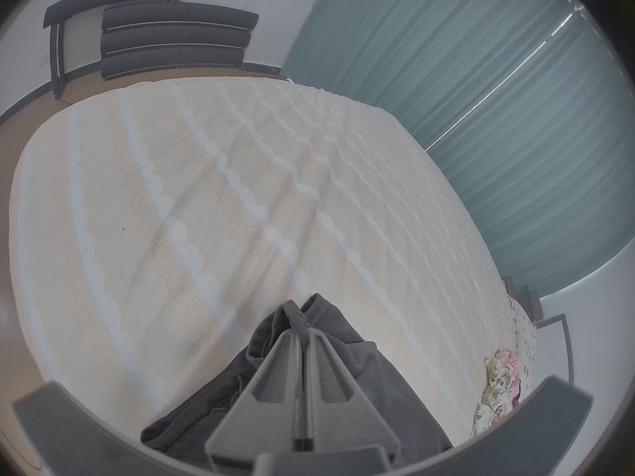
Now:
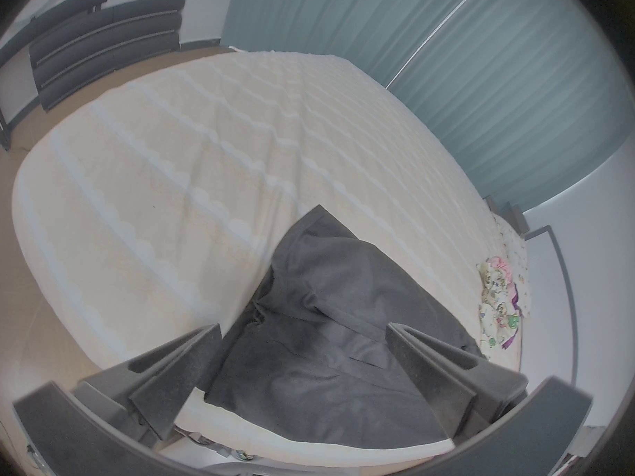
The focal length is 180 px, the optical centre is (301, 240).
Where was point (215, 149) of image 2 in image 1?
[218, 178]
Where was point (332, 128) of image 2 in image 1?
[363, 183]
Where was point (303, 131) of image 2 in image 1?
[329, 180]
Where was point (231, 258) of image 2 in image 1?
[185, 323]
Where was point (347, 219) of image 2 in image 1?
[352, 302]
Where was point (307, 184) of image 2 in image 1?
[315, 248]
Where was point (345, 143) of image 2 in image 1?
[374, 203]
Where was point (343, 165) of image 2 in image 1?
[366, 230]
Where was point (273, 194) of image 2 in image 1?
[266, 254]
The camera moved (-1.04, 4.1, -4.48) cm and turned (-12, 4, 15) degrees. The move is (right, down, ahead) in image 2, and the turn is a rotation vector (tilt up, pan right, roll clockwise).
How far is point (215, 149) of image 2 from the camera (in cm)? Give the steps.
Match in image 1: (218, 178)
Lens distortion: too large to triangulate
Depth by eye ≈ 19.8 cm
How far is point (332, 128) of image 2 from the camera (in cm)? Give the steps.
Match in image 1: (363, 183)
Lens distortion: too large to triangulate
Depth by eye ≈ 32.3 cm
